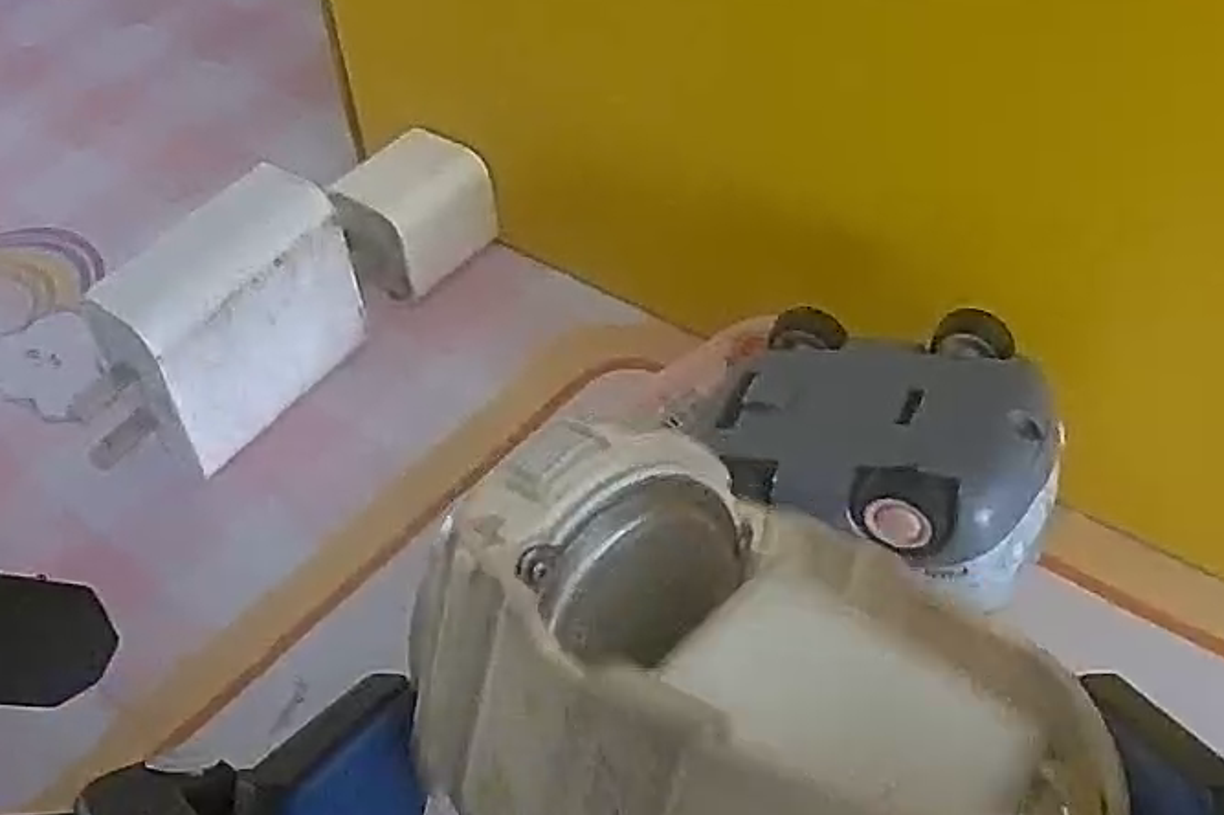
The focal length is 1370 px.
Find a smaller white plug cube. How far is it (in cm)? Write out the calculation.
Pixel: (422, 208)
Opposite edges: (371, 155), (460, 267)
Apparent span = √((460 - 371)² + (267 - 155)²) = 143 px
Physical span ≈ 3.3 cm
Distance from the camera = focal length · physical span / apparent span = 1370 · 3.3 / 143 = 31.6 cm
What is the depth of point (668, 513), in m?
0.132
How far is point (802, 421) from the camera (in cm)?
21.7
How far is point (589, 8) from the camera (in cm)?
25.0
